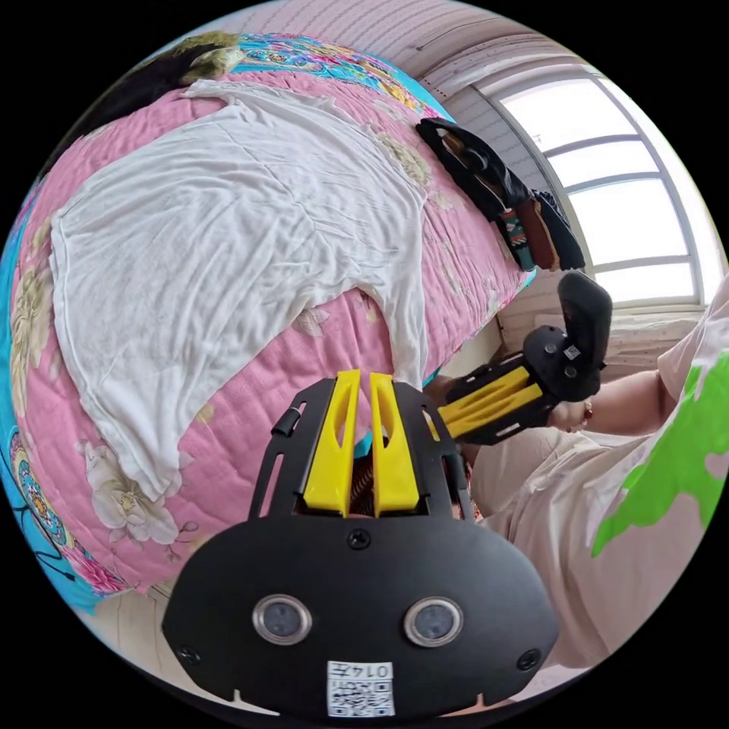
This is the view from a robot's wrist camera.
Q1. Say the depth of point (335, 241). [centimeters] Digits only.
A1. 23.8

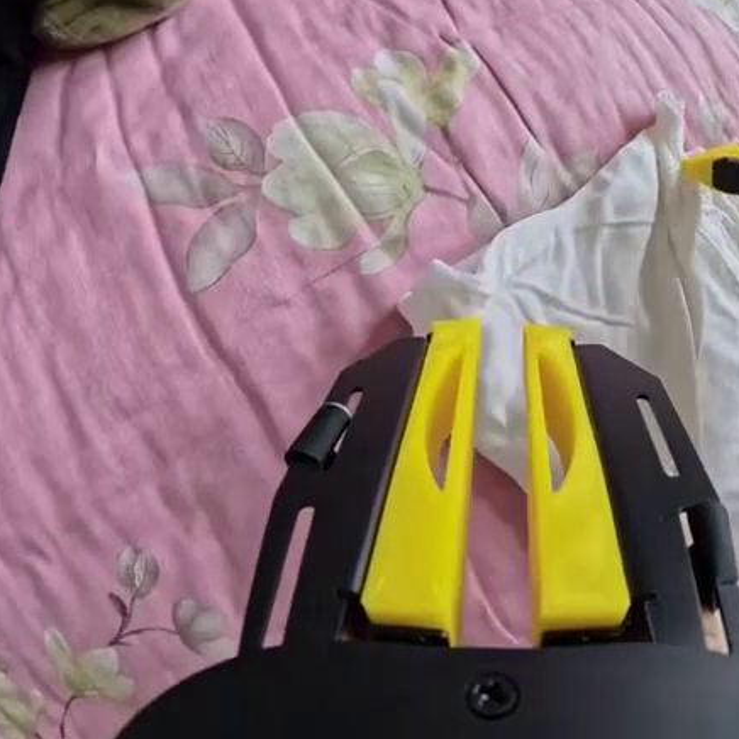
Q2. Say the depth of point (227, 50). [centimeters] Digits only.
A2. 26.3

